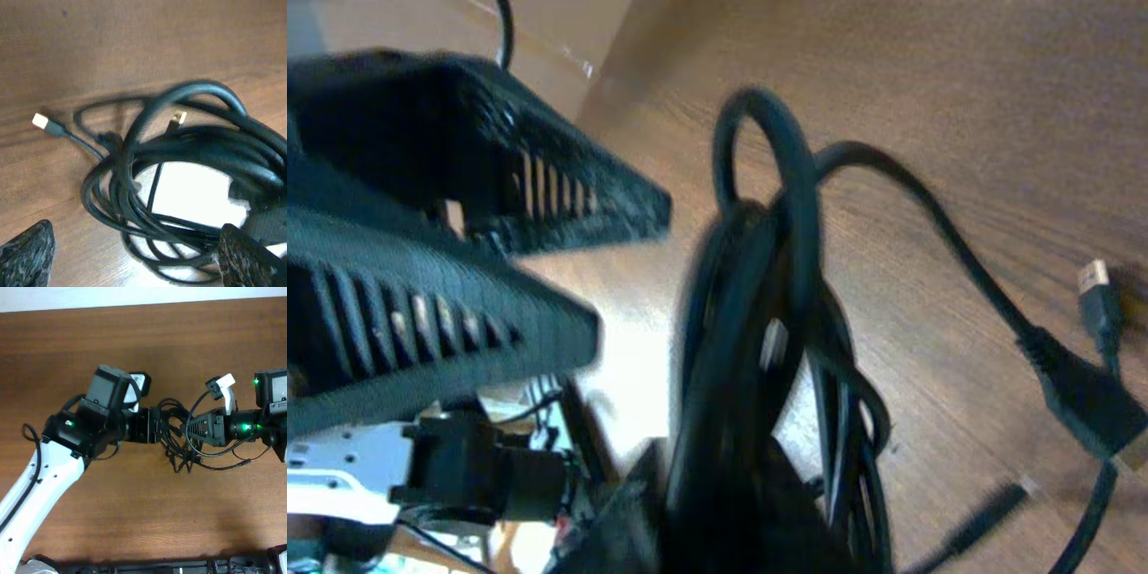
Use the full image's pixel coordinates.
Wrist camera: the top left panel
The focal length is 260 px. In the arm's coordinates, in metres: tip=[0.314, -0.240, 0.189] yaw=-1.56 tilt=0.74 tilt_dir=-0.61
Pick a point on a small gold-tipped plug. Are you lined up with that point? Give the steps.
Small gold-tipped plug: at (41, 122)
Where the gripper would land if it went straight down: (51, 195)
Offset right in the image ≈ -0.014 m
Offset up in the image ≈ 0.074 m
Image right, in the arm's axes = (cos(yaw), sin(yaw)) = (cos(-1.56), sin(-1.56)) = (0.011, -1.000)
Image up, in the arm's axes = (-sin(yaw), cos(yaw)) = (1.000, 0.011)
Move = offset right * image right + offset up * image up = -0.014 * (0.011, -1.000) + 0.074 * (1.000, 0.011) = (0.074, 0.015) m
New position = tip + move = (0.314, -0.240) + (0.074, 0.015) = (0.388, -0.225) m
Distance to move = sqrt(0.074^2 + 0.015^2) = 0.076 m
Lined up (within 0.02 m)? 0.076 >= 0.02, so no
